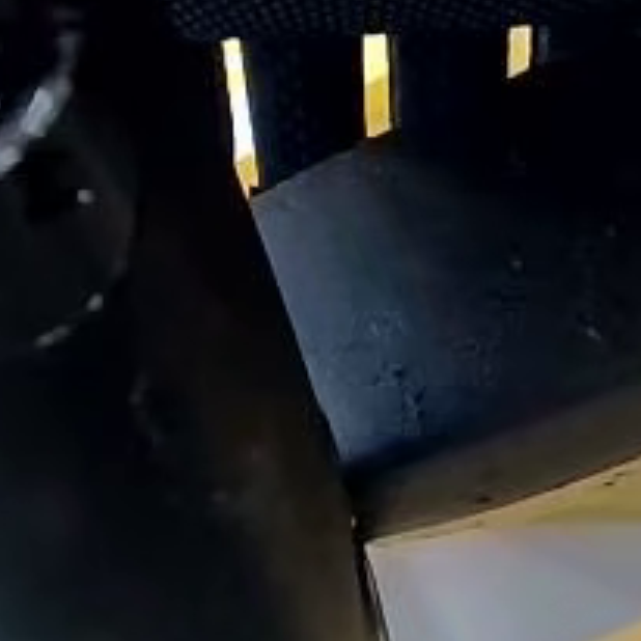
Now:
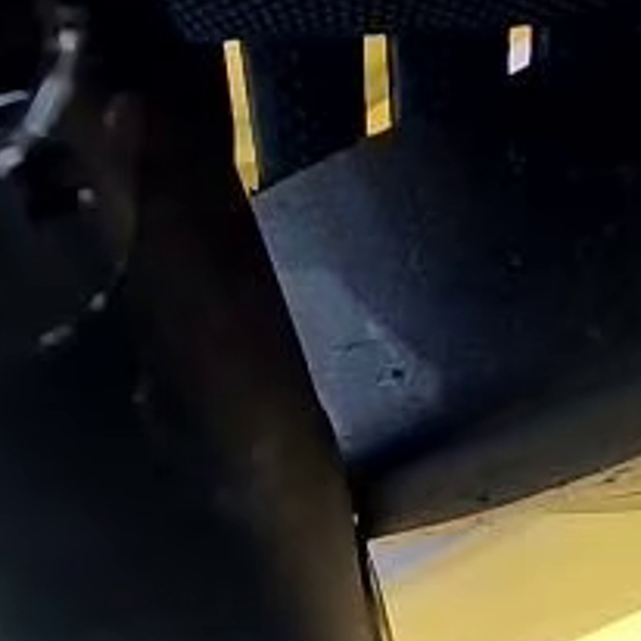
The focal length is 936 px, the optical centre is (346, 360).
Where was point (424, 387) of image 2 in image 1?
moved
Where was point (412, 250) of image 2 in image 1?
moved
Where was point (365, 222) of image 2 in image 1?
on the gripper
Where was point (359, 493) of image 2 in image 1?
on the gripper
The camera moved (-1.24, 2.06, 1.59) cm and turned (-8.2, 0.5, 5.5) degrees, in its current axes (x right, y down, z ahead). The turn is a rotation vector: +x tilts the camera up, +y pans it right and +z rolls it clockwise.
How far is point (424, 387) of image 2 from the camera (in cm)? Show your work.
In image 1: it moved, so can't triangulate
Depth by eye ≈ 9.1 cm
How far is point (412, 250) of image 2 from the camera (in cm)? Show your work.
In image 1: it moved, so can't triangulate
Depth by eye ≈ 9.3 cm
